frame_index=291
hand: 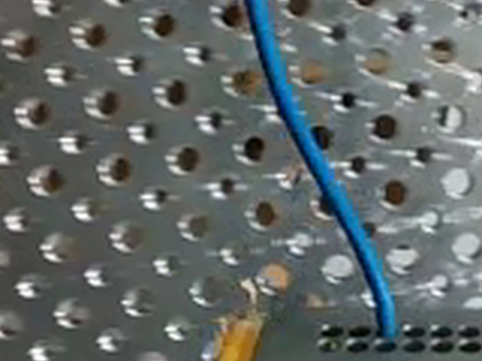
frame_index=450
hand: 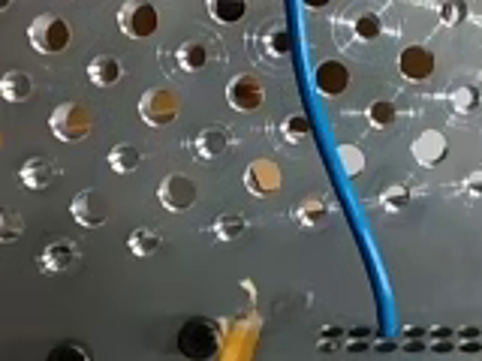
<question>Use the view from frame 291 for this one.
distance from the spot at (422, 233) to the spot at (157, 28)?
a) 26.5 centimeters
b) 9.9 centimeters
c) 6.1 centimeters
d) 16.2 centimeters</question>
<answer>b</answer>
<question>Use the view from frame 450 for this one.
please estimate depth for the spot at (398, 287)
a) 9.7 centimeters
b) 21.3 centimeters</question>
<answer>b</answer>
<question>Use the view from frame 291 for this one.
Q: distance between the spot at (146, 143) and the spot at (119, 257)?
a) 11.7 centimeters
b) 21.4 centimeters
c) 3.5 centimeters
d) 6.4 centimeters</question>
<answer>c</answer>
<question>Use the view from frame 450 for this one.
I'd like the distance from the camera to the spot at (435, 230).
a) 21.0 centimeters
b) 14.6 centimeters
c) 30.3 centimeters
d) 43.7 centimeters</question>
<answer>a</answer>
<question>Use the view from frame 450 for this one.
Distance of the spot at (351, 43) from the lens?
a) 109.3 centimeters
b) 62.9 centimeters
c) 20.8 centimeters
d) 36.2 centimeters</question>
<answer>c</answer>
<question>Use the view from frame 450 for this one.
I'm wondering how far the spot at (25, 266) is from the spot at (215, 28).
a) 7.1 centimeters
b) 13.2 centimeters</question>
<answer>a</answer>
